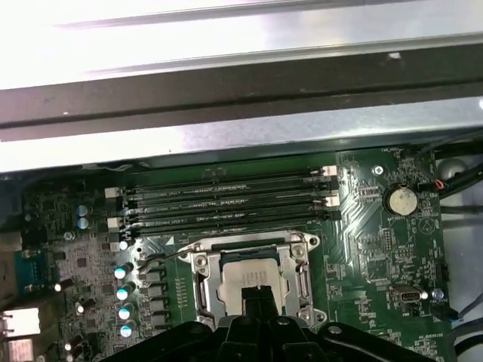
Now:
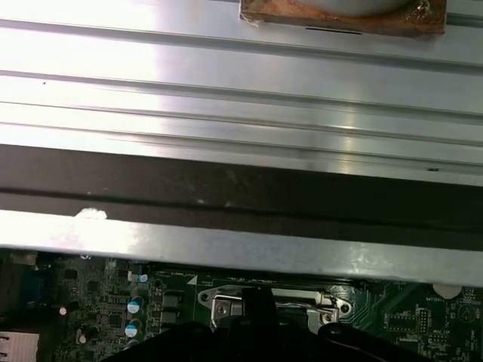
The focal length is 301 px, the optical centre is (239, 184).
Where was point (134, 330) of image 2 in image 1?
[125, 293]
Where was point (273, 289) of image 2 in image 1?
[244, 235]
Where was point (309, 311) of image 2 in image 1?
[279, 249]
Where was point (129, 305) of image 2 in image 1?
[116, 272]
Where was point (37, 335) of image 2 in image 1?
[36, 309]
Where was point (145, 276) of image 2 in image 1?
[124, 243]
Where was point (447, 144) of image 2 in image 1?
hidden
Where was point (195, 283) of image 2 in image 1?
[172, 243]
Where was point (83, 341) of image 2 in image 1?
[81, 310]
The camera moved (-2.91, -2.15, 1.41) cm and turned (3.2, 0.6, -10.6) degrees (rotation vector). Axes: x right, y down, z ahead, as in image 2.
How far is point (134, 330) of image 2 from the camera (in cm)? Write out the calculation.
In image 1: (125, 293)
Lens distortion: small
With the camera's turn undone = (125, 293) rotated by (-3.2, -0.6, 10.6) degrees = (99, 289)
Disparity in y = 289 − 330 = -41 px
Pixels from centre = 289 − 184 = 105 px
Depth = (focal length × move down − pixels from centre × move ahead) / disparity = (301 × (-2.15) − 105 × 1.41) / (-41) = (-647.15 − 148.05) / (-41) = -795.2 / (-41) = 19.4 cm
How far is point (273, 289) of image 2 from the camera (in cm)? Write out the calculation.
In image 1: (244, 235)
Lens distortion: small
With the camera's turn undone = (244, 235) rotated by (-3.2, -0.6, 10.6) degrees = (230, 252)
Disparity in x = 230 − 273 = -43 px
Pixels from centre = 230 − 239 = -9 px
Depth = (focal length × move right − pixels from centre × move ahead) / disparity = (301 × (-2.91) − (-9) × 1.41) / (-43) = (-875.91 − (-12.69)) / (-43) = -863.22 / (-43) = 20.1 cm
